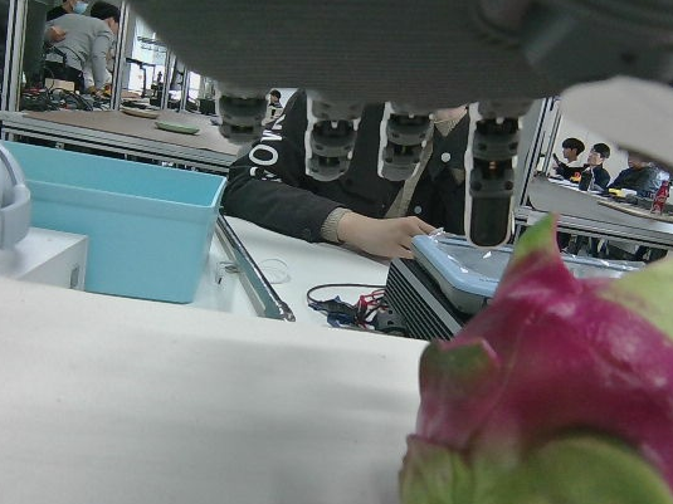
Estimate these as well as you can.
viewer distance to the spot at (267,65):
87 mm
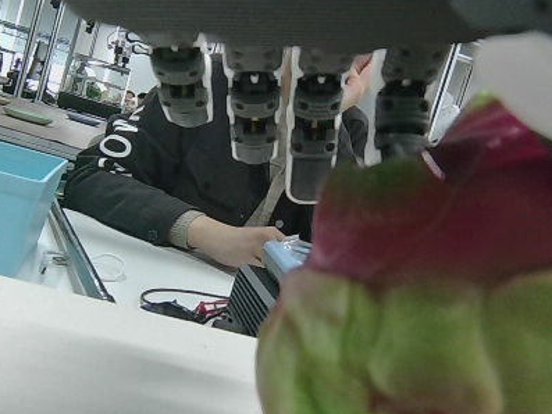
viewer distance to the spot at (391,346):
84 mm
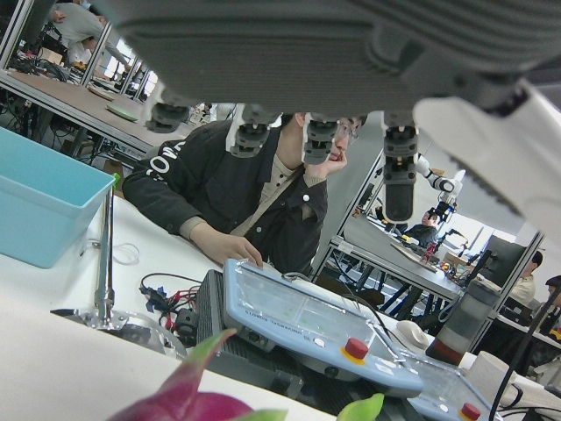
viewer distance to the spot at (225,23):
72 mm
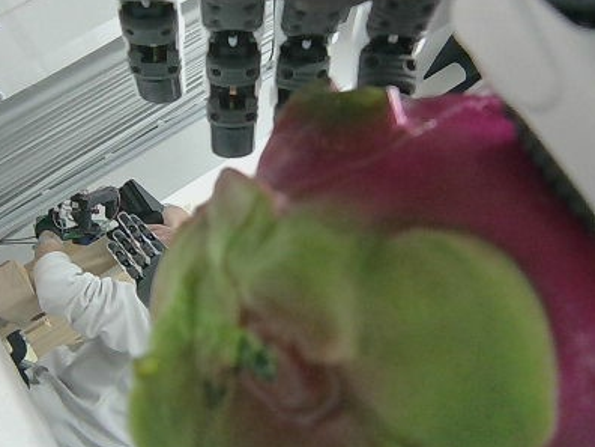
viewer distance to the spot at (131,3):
178 mm
